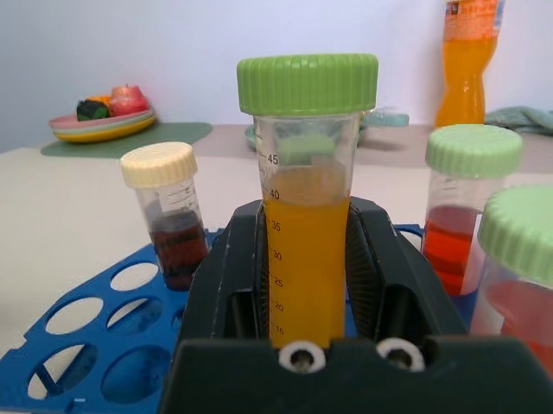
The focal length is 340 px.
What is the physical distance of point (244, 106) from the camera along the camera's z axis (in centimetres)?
8.0

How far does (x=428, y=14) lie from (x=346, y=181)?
1.844 feet

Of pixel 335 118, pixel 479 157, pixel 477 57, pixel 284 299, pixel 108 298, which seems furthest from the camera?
pixel 477 57

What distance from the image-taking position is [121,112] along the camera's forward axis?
733 millimetres

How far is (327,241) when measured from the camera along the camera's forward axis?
0.09 metres

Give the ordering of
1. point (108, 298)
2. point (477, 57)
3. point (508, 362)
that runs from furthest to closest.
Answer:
point (477, 57) → point (108, 298) → point (508, 362)

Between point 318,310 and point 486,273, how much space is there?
58 millimetres

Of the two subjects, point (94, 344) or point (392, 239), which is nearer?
point (392, 239)

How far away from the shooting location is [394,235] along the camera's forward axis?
0.08 m

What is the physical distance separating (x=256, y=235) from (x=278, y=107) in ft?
0.10

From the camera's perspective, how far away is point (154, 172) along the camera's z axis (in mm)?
154

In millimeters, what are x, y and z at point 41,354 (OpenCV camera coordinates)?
(-101, 65, 148)

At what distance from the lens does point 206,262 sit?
0.234 ft

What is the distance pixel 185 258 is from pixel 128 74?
723 millimetres

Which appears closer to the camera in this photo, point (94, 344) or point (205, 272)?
point (205, 272)

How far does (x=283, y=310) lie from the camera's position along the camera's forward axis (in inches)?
3.90

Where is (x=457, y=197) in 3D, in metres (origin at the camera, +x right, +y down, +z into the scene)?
(0.084, -0.004, 0.155)

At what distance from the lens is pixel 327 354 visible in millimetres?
58

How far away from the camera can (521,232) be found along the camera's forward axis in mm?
93

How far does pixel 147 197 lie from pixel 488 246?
137 mm

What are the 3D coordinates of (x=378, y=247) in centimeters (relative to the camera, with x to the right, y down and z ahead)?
(2.3, 0.9, 7.4)

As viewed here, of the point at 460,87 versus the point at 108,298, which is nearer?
the point at 108,298

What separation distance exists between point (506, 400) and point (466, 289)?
0.14 meters
